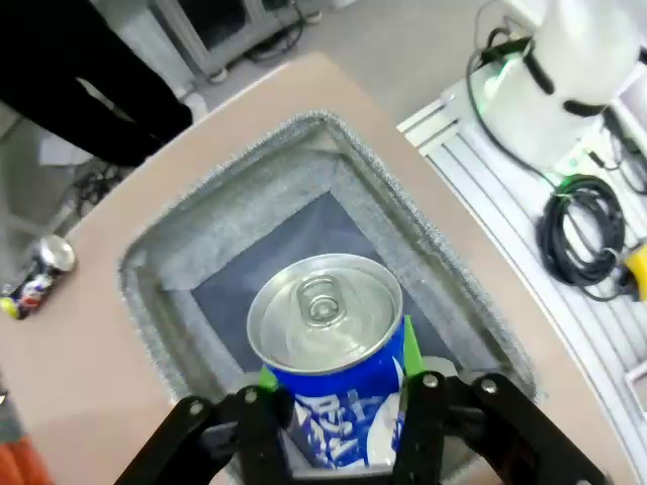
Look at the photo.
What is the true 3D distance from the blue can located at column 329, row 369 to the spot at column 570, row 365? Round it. Approximately 30 centimetres.
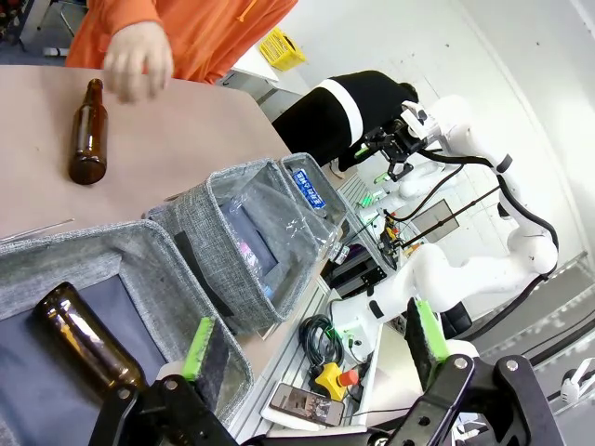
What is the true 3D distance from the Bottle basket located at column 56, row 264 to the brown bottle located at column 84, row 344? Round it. Approximately 9 centimetres.
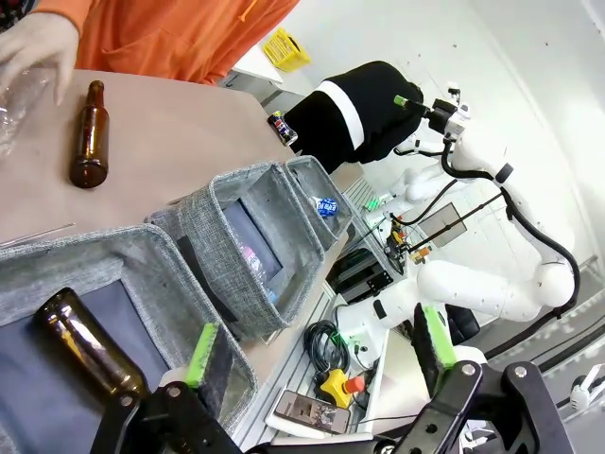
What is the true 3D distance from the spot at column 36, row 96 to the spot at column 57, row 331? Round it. Approximately 34 centimetres.
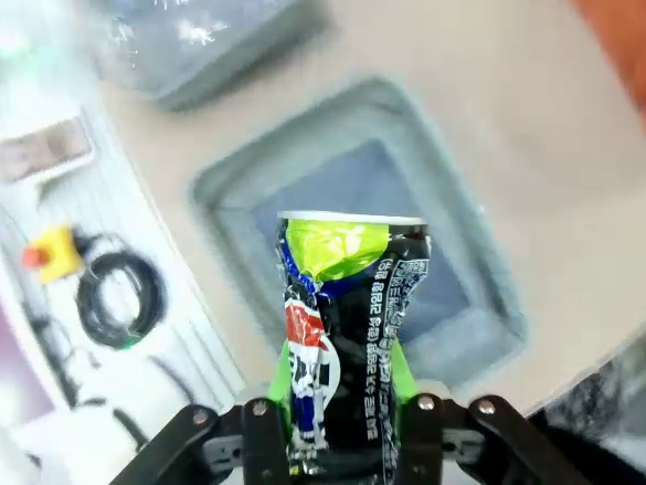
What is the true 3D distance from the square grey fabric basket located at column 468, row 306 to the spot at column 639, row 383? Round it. Approximately 154 centimetres.
